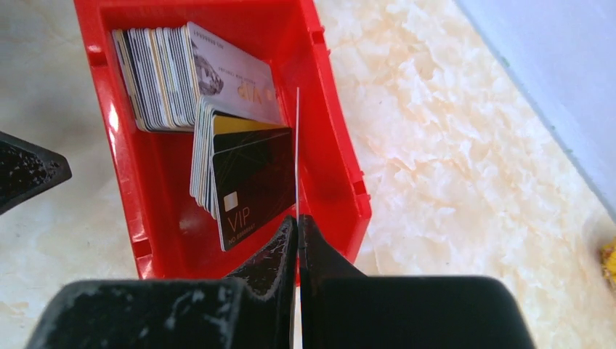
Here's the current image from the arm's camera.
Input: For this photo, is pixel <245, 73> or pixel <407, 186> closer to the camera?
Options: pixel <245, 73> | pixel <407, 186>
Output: pixel <245, 73>
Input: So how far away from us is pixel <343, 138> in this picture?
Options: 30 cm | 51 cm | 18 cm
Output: 18 cm
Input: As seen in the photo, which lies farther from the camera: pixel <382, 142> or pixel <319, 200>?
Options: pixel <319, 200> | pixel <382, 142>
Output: pixel <382, 142>
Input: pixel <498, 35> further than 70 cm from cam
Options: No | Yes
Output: No
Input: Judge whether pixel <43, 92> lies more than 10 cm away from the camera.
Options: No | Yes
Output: Yes
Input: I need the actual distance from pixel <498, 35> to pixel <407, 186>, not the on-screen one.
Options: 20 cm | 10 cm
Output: 20 cm
